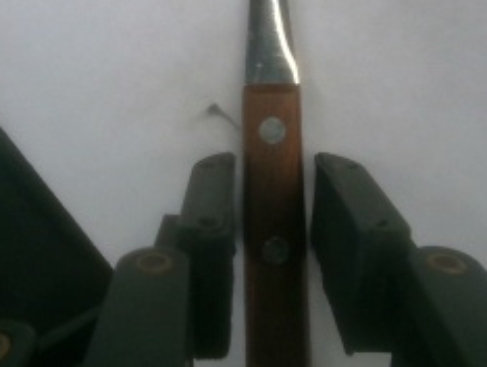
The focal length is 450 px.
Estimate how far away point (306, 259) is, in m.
0.090
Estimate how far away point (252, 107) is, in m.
0.089
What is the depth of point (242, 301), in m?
0.094
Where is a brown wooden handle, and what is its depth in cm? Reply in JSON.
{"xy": [275, 307], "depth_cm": 8.9}
